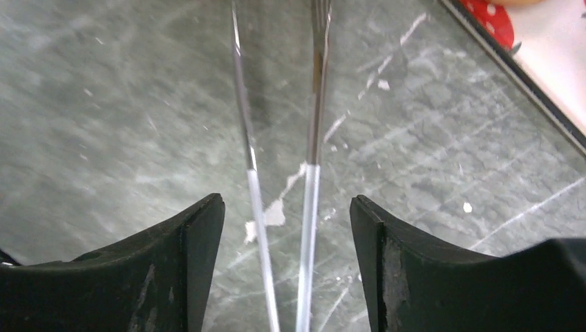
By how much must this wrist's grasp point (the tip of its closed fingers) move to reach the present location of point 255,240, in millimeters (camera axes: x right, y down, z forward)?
(-25, 35, 64)

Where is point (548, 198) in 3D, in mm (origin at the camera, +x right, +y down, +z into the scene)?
(195, 26, 231)

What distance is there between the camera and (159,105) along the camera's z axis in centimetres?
20.9

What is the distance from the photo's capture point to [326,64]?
8.62 inches

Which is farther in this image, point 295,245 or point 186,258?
point 295,245

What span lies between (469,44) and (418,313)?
0.23 meters

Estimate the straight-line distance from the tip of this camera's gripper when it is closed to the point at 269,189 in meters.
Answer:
0.07

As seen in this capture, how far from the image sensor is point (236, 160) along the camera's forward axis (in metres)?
0.21

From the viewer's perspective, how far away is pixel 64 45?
8.05 inches

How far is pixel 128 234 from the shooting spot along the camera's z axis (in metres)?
0.21

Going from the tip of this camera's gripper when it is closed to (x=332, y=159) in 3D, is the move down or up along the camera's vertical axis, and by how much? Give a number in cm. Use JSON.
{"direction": "up", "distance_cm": 2.2}

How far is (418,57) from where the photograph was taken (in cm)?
22.4

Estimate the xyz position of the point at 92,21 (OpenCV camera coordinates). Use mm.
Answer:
(-143, -100, 206)

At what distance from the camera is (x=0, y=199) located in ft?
0.66

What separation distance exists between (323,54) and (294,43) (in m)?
0.02

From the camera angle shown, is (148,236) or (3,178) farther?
(3,178)

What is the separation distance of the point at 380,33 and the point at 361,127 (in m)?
0.07

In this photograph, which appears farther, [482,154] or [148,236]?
[482,154]

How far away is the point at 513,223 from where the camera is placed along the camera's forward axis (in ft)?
0.75

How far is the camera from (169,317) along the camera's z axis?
9.0cm

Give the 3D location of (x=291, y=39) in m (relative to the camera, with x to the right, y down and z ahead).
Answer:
(-0.005, -0.091, 0.217)

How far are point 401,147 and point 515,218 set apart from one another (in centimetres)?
10.6

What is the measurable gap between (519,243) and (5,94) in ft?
1.26

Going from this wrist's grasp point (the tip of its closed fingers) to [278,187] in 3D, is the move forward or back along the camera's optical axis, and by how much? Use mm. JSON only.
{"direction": "forward", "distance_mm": 66}

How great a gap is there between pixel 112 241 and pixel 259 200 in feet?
0.34
